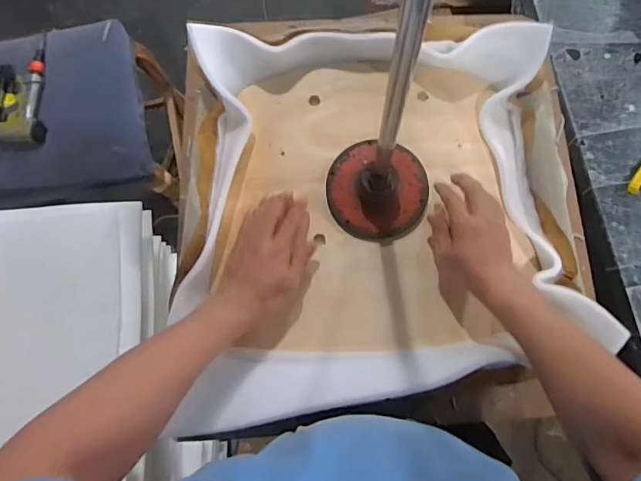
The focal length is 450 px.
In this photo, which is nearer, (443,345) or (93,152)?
(443,345)

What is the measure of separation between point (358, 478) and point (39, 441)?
10.00 inches

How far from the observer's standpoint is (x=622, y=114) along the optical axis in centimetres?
100.0

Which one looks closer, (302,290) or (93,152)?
(302,290)

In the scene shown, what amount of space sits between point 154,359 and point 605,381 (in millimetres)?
434

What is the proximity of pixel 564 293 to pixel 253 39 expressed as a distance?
1.840ft

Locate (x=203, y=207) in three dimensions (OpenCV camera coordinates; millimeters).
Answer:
(-161, -49, 659)

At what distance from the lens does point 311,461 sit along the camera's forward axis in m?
0.344

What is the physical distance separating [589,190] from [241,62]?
2.714 feet

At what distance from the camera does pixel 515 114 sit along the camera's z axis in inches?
25.65

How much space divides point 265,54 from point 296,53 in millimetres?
45

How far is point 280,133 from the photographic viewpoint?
68.7 cm

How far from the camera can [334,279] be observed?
0.631 m

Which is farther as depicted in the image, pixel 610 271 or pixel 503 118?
pixel 610 271

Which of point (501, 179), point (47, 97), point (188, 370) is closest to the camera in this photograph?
point (188, 370)

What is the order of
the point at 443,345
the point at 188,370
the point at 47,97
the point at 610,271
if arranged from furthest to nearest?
the point at 47,97, the point at 610,271, the point at 443,345, the point at 188,370

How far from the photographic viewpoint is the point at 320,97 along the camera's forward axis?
690mm

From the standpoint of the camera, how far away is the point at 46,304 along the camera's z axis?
0.937 metres

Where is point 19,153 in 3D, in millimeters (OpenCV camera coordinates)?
(-711, -215, 1153)

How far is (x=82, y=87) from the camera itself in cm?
116.5

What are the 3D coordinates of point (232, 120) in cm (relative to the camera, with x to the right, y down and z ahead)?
(-12.9, -18.2, 67.9)

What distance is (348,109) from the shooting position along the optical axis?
0.687m

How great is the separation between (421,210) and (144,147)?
2.833 ft
